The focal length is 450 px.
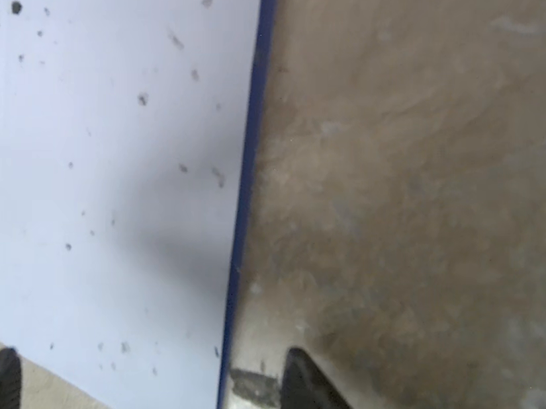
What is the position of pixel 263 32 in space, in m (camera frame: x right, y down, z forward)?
(-0.002, -0.039, 0.109)

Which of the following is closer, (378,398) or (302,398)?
(302,398)

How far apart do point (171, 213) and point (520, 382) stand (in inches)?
3.14

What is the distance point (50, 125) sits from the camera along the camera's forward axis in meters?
0.127

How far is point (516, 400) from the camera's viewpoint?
0.111 meters

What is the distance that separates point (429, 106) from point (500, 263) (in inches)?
1.26

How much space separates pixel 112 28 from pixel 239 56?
1.56 inches

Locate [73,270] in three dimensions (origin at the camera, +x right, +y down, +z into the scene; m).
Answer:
(-0.062, 0.020, 0.134)

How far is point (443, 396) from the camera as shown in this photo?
0.114m

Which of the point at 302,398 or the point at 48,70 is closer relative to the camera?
the point at 302,398

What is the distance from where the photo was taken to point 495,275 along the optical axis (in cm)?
10.8

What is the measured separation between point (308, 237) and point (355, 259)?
11 millimetres

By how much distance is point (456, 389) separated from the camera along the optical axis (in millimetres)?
113

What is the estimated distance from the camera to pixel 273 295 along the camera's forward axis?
4.72 inches

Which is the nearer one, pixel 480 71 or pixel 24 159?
pixel 480 71

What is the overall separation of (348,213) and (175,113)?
0.158ft

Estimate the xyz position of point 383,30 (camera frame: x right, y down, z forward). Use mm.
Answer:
(23, -36, 104)

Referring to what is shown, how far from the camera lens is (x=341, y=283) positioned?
11.5 centimetres

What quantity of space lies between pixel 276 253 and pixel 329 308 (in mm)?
16

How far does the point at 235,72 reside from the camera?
0.110 meters

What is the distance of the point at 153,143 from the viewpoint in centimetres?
11.9
